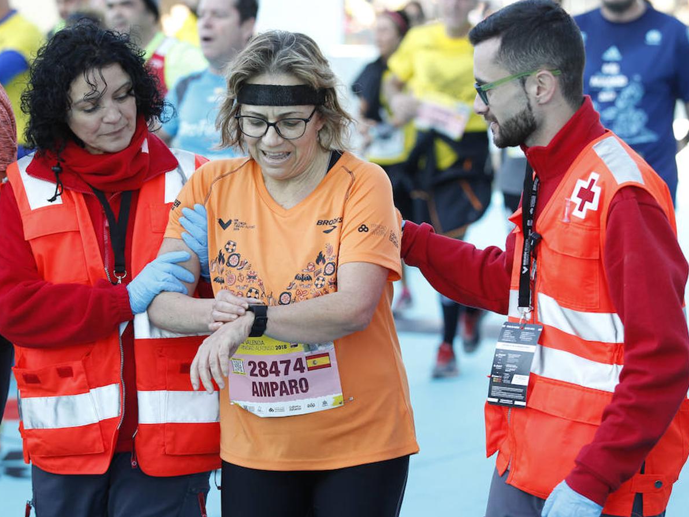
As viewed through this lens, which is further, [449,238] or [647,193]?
[449,238]

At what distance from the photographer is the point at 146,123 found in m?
5.15

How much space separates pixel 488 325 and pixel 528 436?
965 cm

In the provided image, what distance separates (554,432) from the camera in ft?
13.0

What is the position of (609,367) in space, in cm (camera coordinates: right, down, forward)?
(54, 22, 386)

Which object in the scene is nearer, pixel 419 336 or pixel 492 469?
pixel 492 469

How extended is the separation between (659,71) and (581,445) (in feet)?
17.9

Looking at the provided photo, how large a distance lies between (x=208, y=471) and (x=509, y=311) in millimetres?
1034

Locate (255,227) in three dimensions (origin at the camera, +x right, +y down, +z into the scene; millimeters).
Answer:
(-209, -72, 4417)

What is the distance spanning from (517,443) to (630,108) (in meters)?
5.28

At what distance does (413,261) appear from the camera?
508cm

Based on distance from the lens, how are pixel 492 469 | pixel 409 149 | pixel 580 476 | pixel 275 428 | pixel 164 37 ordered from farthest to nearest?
pixel 409 149, pixel 164 37, pixel 492 469, pixel 275 428, pixel 580 476

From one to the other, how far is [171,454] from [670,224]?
1.52 m

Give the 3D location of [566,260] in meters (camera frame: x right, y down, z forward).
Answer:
(0.47, 0.00, 3.96)

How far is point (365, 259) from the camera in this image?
4236mm

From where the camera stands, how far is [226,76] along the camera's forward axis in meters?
4.52

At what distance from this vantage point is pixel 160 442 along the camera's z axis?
4.75 metres

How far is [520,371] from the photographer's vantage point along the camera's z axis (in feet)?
13.4

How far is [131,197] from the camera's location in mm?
4912

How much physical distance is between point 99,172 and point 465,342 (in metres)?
7.26

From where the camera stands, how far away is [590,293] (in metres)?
3.89

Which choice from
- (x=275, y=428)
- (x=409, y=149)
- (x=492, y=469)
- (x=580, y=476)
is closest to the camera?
(x=580, y=476)
